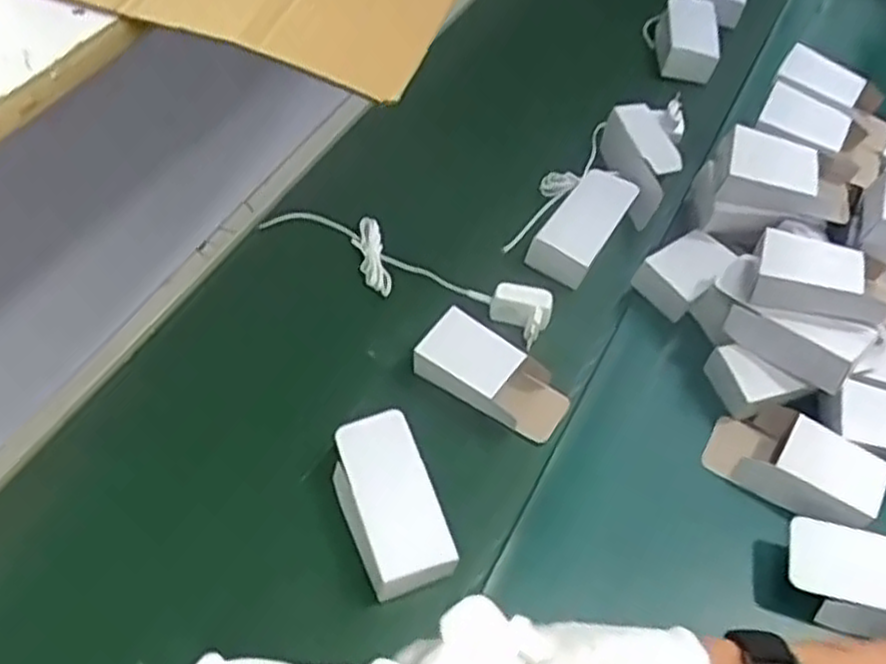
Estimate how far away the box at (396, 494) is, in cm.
66.8
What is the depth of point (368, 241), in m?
0.803
